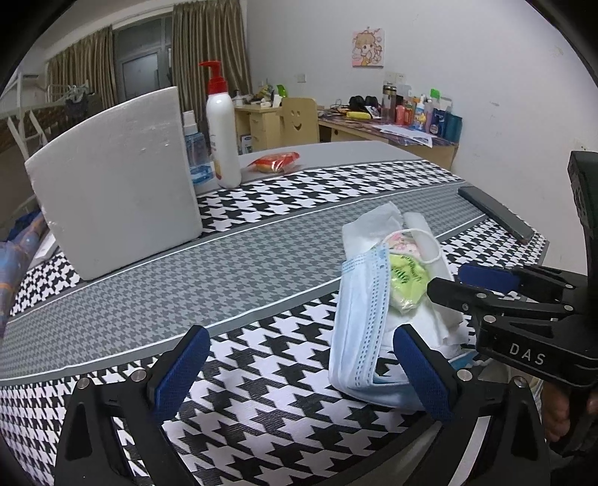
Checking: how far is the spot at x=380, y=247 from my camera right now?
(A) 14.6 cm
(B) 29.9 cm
A
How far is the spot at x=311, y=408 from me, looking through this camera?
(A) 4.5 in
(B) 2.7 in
A
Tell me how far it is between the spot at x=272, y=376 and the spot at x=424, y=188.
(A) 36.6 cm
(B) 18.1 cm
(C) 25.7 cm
A
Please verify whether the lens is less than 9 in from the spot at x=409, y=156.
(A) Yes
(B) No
B
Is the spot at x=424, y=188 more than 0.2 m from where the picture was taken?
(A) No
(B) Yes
B
